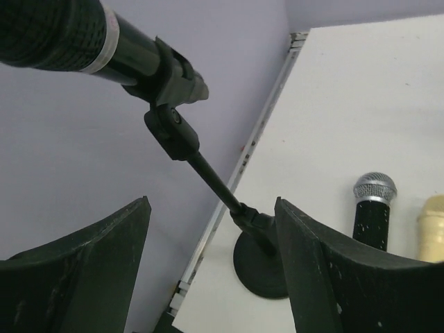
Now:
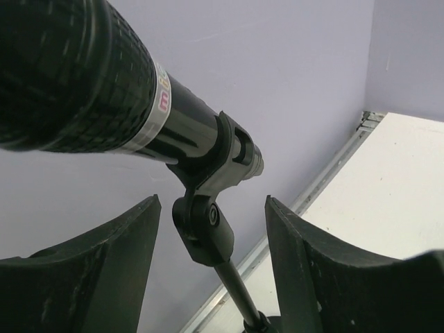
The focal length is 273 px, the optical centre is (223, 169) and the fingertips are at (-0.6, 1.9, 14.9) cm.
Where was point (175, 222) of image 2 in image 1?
[149, 127]
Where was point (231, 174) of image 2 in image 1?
[180, 88]
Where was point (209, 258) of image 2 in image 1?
[181, 150]
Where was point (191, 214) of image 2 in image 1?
[159, 118]
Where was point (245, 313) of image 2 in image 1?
[227, 204]
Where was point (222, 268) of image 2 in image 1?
[194, 161]
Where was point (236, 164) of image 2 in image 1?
[180, 78]
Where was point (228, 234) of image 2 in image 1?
[194, 132]
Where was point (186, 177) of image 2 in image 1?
[146, 95]
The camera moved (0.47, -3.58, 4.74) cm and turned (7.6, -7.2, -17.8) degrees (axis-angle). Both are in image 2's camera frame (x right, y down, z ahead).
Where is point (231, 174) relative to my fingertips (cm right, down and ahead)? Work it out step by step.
Same point in image 1: (180, 88)
Lens distortion: small
With the camera's turn undone = (180, 88) rotated by (-7.6, 7.2, 17.8) degrees = (235, 122)
Parallax in y = 122 - 174 = -52 px
Pixels from centre = 122 - 169 = -47 px
Depth = (focal length * move down - pixels from centre * move ahead) / parallax = (273 * (-3.58) - (-47) * 4.74) / (-52) = (-977.34 - (-222.78)) / (-52) = -754.56 / (-52) = 14.5 cm
Right of the camera = (x - centre x) * depth / focal length = (231 - 223) * 14.5 / 273 = 0.4 cm
Down from the camera = (y - centre y) * depth / focal length = (174 - 169) * 14.5 / 273 = 0.3 cm
From the fingertips = (right, down, depth) - fingertips = (0.4, 0.3, 14.5) - (-0.6, 1.9, 14.9) = (1.0, -1.6, -0.4) cm
Between the fingers? maybe
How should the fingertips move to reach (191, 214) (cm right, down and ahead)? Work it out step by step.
Same point in image 1: (159, 118)
Lens distortion: small
With the camera's turn undone = (159, 118) rotated by (-7.6, 7.2, 17.8) degrees = (207, 144)
Parallax in y = 144 - 214 = -70 px
Pixels from centre = 144 - 169 = -25 px
Depth = (focal length * move down - pixels from centre * move ahead) / parallax = (273 * (-3.58) - (-25) * 4.74) / (-70) = (-977.34 - (-118.5)) / (-70) = -858.84 / (-70) = 12.3 cm
Right of the camera = (x - centre x) * depth / focal length = (191 - 223) * 12.3 / 273 = -1.4 cm
Down from the camera = (y - centre y) * depth / focal length = (214 - 169) * 12.3 / 273 = 2.0 cm
From the fingertips = (right, down, depth) - fingertips = (-1.4, 2.0, 12.3) - (-0.6, 1.9, 14.9) = (-0.8, 0.1, -2.6) cm
Between the fingers? no
